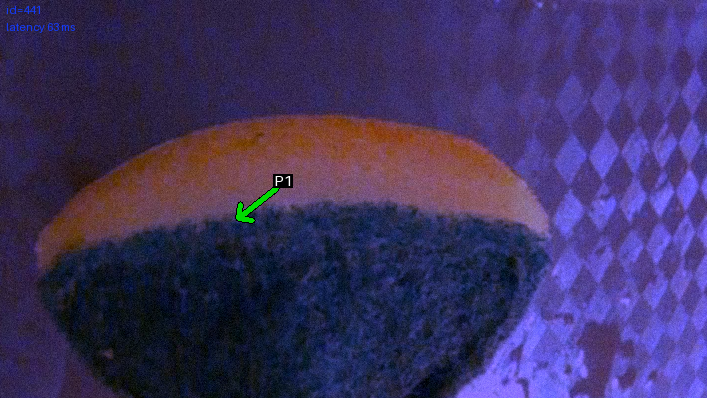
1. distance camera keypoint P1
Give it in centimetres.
approximately 6.9 cm
